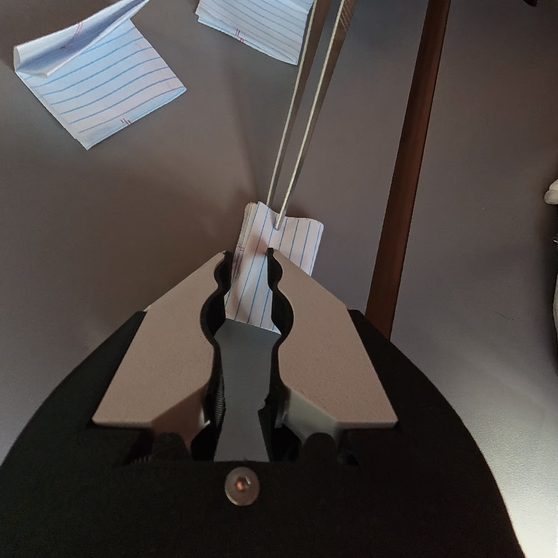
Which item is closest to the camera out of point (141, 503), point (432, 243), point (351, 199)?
point (141, 503)

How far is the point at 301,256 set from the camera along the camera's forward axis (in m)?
0.165

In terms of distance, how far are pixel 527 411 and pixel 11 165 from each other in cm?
33.8

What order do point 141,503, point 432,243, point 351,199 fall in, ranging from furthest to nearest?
1. point 432,243
2. point 351,199
3. point 141,503

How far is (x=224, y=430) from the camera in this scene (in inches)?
5.56

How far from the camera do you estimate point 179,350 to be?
0.259 ft

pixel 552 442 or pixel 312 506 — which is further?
pixel 552 442

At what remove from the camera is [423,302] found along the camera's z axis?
20.1 centimetres

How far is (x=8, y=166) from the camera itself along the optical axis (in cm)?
12.1

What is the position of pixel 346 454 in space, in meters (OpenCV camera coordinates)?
(0.014, 0.037, 0.063)

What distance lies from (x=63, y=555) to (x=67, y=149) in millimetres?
154

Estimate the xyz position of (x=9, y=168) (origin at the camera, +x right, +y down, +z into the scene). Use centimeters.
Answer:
(-12.1, -5.0, 12.1)

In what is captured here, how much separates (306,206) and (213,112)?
0.245 ft

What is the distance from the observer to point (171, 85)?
6.04 inches

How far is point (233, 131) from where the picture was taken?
6.56 inches

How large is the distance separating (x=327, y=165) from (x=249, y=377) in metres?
0.135

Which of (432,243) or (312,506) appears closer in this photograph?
(312,506)

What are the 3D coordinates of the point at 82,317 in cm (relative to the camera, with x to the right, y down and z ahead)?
(-8.9, 1.7, 12.4)

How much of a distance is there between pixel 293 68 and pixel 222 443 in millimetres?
221

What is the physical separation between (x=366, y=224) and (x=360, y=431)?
15.0 centimetres

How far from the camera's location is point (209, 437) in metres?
0.138

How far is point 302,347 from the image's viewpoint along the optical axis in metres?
0.082
